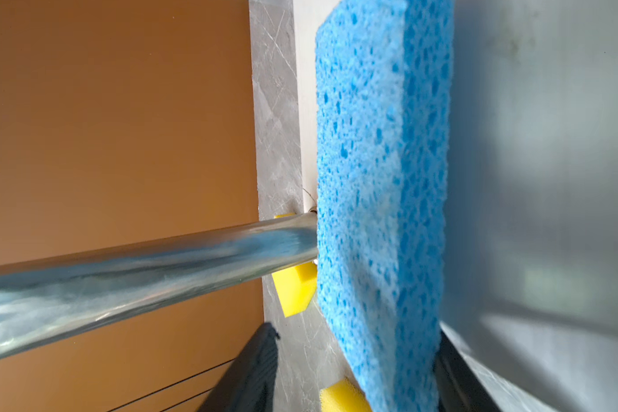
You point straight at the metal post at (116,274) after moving 9 cm to the left and 0 cm up.
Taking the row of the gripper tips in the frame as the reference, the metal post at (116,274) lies above it.
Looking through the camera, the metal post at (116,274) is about 11 cm away.
